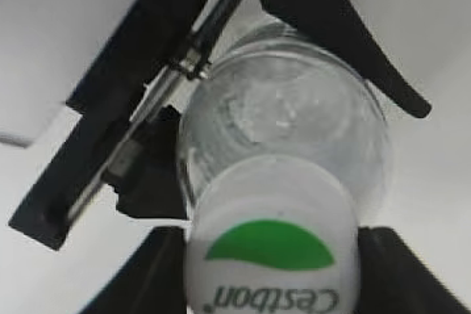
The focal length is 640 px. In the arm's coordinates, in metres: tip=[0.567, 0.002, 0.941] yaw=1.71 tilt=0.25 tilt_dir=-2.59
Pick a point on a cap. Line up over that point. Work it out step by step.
Cap: at (266, 271)
Going straight down, the gripper lands at: (273, 274)
Gap right in the image ≈ 0.001 m
Gap up in the image ≈ 0.005 m
Image right, in the arm's axes = (cos(yaw), sin(yaw)) = (cos(1.71), sin(1.71)) = (-0.139, 0.990)
Image up, in the arm's axes = (-sin(yaw), cos(yaw)) = (-0.990, -0.139)
Move = gap right × image right + gap up × image up = 0.001 × (-0.139, 0.990) + 0.005 × (-0.990, -0.139) = (-0.005, 0.000) m
New position = tip + move = (0.567, 0.002) + (-0.005, 0.000) = (0.562, 0.002) m
Length of the move = √((-0.005)² + 0.000²) = 0.005 m
Already lined up (within 0.02 m)? 0.005 < 0.02, so yes
